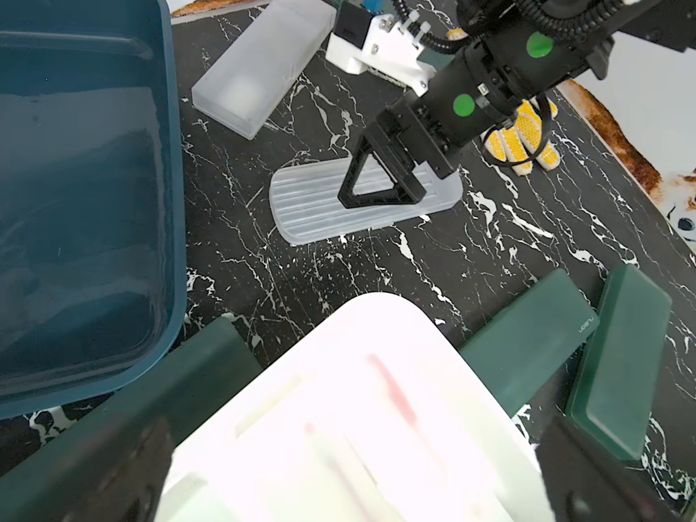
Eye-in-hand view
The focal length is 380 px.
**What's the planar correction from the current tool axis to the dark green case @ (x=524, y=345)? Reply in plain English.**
Aligning the claw with the dark green case @ (x=524, y=345) in the tool frame takes 163 millimeters right and 182 millimeters down.

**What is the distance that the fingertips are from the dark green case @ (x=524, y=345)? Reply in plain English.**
The distance from the fingertips to the dark green case @ (x=524, y=345) is 329 millimeters.

